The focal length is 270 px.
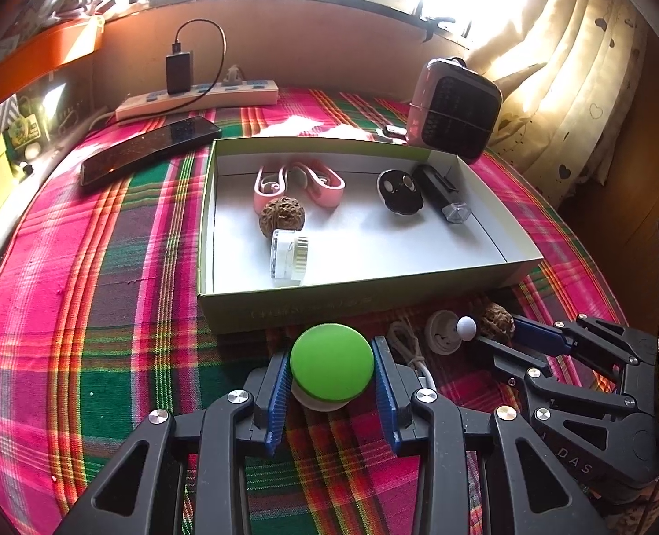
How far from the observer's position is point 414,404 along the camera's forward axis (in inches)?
2.86

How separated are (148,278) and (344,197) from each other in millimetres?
157

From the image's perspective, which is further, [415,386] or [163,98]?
[163,98]

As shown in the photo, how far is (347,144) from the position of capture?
21.7 centimetres

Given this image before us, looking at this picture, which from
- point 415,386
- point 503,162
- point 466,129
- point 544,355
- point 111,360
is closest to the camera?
point 415,386

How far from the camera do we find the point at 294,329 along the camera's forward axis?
5.42 inches

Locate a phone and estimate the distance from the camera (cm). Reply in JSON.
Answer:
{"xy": [150, 150], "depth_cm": 20.6}

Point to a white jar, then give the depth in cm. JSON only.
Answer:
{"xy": [289, 254], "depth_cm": 13.5}

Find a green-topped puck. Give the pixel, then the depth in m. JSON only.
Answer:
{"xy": [333, 364], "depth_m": 0.097}

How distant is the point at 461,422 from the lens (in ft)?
0.203

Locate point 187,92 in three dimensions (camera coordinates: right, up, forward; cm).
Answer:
(-20.8, 26.0, 29.9)

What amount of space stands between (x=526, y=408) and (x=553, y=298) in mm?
175

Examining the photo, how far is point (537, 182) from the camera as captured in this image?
2.221ft

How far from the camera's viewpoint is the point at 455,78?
0.233 m

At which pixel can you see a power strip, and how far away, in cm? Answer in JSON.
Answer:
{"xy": [203, 103], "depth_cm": 30.8}

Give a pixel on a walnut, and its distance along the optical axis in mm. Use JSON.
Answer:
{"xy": [282, 214], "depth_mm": 157}

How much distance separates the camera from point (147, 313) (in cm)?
12.5

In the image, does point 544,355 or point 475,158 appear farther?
point 475,158

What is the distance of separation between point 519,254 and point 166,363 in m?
0.265

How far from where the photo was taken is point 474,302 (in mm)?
173

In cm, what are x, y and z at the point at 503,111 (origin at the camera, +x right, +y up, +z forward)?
(43.9, 40.1, 49.9)

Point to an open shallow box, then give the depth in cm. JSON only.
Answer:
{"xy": [225, 311], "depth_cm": 10.9}

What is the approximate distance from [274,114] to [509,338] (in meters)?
0.359
